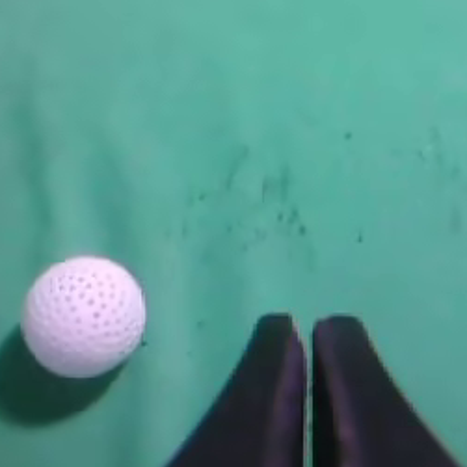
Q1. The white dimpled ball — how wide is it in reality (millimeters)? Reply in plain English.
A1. My estimate is 38 millimeters.

